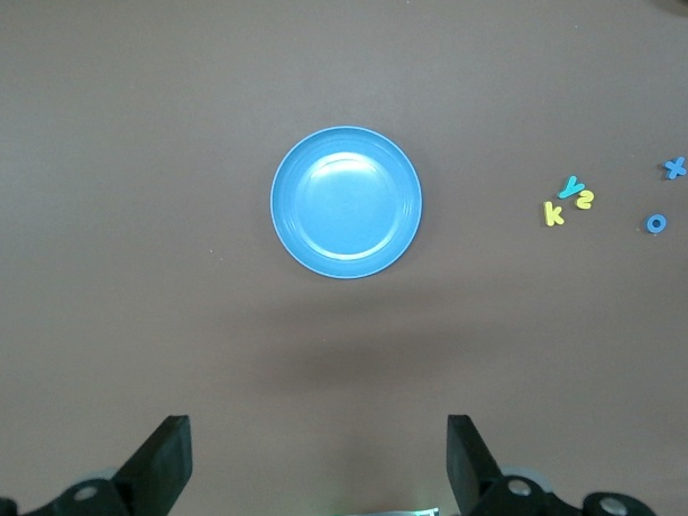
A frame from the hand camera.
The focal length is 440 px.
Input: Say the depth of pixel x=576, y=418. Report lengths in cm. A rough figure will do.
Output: 62 cm.
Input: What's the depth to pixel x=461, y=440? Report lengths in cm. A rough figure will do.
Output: 13 cm.
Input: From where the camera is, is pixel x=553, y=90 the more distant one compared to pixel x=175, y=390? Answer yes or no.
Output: No.
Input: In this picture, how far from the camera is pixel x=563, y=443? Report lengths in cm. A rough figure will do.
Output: 63 cm.
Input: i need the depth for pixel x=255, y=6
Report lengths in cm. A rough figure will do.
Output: 55 cm.
